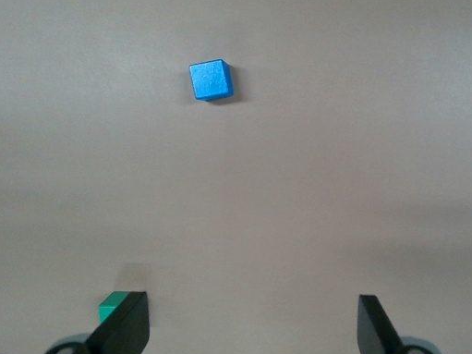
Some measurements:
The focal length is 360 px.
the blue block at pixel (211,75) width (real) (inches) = 2.2
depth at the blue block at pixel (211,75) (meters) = 0.506
